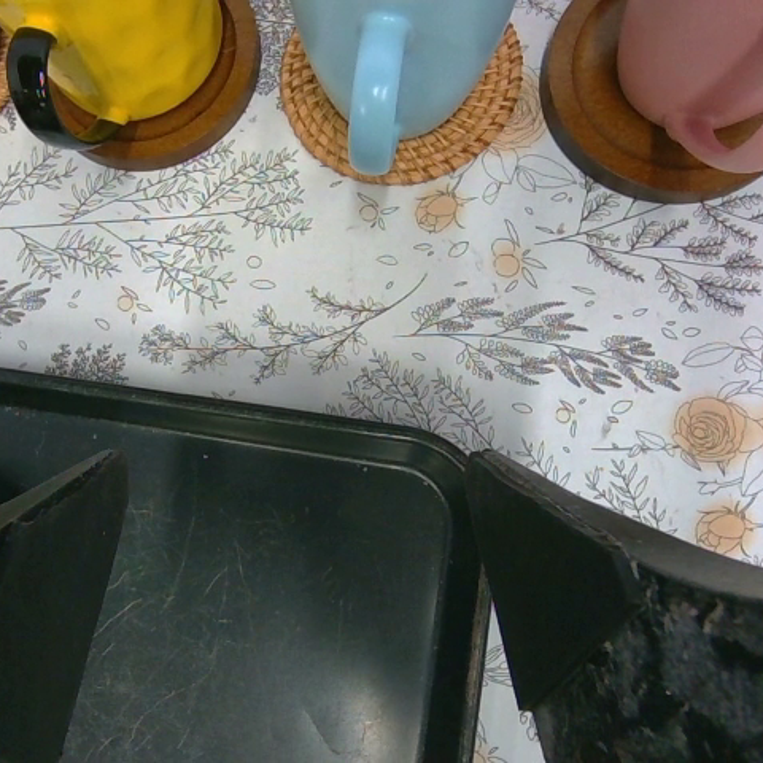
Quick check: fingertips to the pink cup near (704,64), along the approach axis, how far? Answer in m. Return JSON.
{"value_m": 0.135}
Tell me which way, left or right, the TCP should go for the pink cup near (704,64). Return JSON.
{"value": "right"}
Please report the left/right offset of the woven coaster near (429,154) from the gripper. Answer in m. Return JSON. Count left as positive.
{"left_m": -0.057}
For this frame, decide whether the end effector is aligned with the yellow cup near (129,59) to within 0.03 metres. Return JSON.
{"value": false}
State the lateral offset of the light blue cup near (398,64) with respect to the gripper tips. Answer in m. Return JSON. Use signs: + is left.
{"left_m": -0.028}
